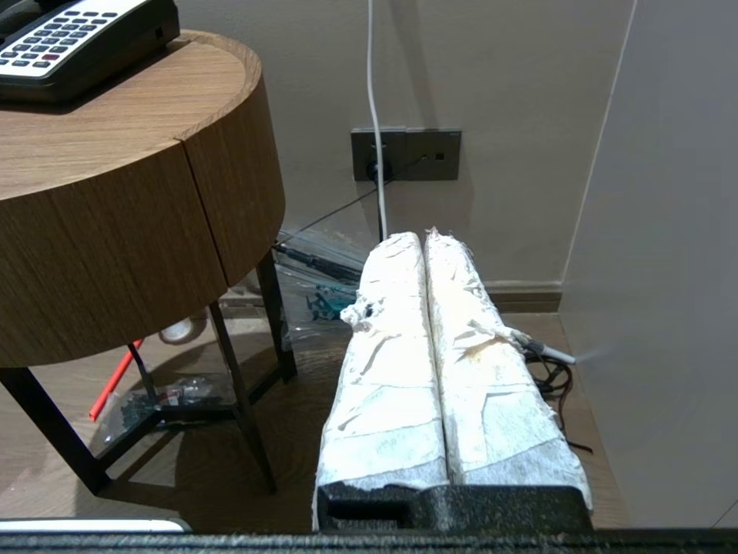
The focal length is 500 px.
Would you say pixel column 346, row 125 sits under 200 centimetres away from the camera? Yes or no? yes
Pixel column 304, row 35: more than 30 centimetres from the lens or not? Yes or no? yes
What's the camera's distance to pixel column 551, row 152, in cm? Roughly 80.7 centimetres from the viewpoint.
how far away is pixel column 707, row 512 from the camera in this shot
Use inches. That's 20.9 inches.
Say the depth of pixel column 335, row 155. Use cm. Maybe 82.3 centimetres.
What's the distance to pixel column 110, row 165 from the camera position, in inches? Looks like 13.8 inches.
